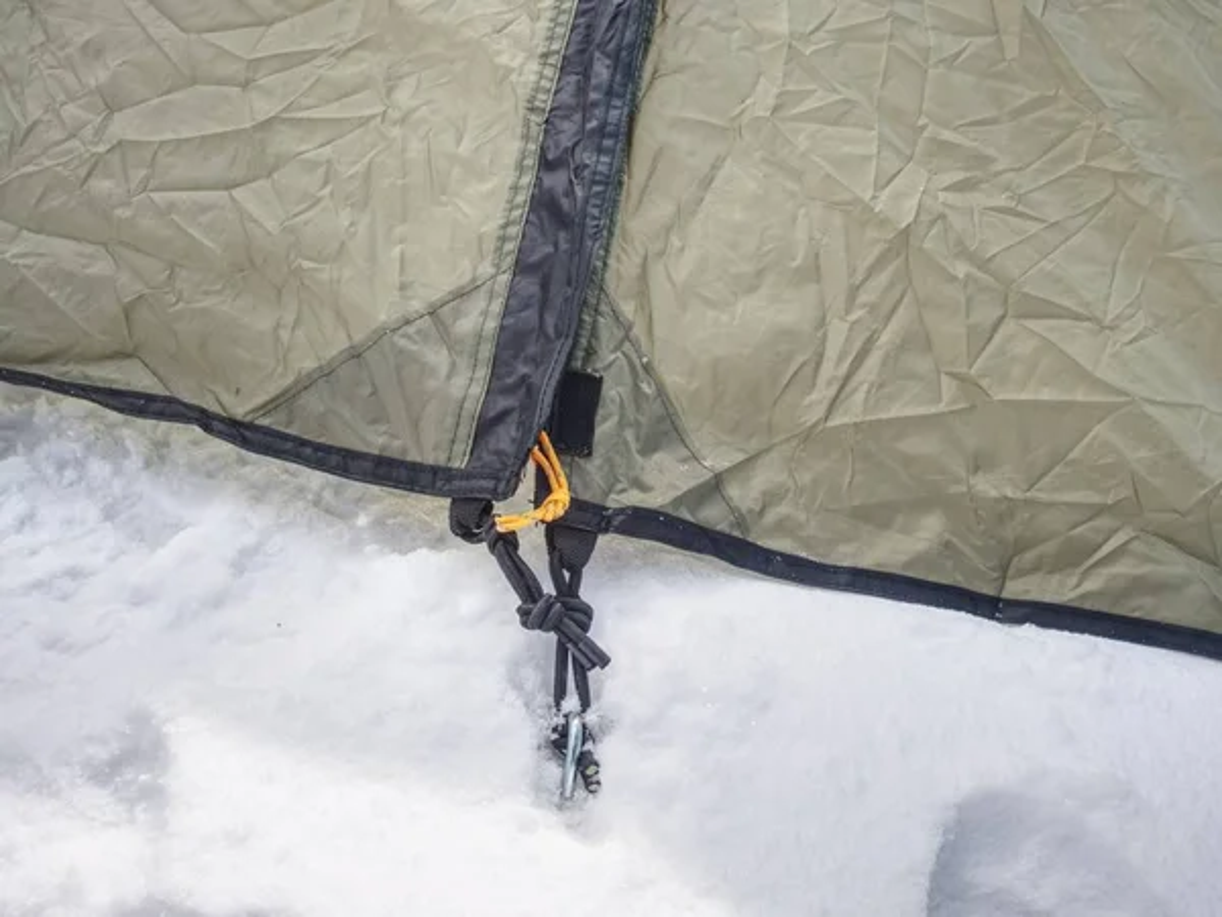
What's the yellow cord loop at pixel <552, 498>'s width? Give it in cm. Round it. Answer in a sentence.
The width of the yellow cord loop at pixel <552, 498> is 4 cm.
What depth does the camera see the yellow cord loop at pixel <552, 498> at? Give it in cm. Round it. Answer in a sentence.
Looking through the camera, the yellow cord loop at pixel <552, 498> is about 132 cm away.
